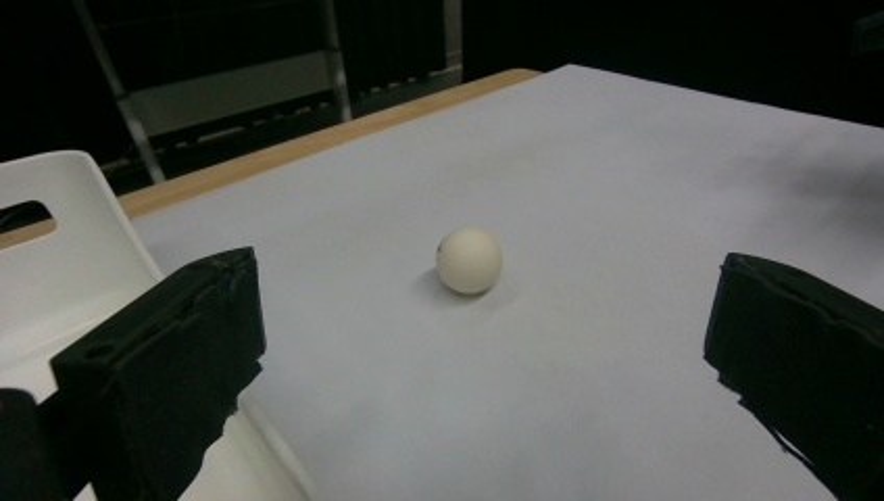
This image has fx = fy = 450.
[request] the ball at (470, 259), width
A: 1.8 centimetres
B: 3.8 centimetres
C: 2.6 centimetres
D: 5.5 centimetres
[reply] B
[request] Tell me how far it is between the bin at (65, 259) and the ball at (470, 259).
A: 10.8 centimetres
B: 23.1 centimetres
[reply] B
